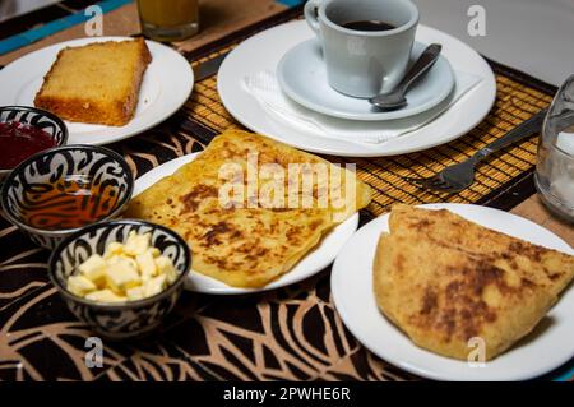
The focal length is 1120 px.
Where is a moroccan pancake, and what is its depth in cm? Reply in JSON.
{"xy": [250, 212], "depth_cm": 85.4}
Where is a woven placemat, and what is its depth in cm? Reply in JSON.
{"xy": [422, 161], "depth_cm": 94.7}
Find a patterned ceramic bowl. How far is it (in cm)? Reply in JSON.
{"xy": [128, 310], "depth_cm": 75.5}
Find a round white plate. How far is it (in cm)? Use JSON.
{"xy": [286, 133], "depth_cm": 94.5}
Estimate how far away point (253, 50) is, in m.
1.060
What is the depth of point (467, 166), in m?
0.927
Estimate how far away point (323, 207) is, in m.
0.855
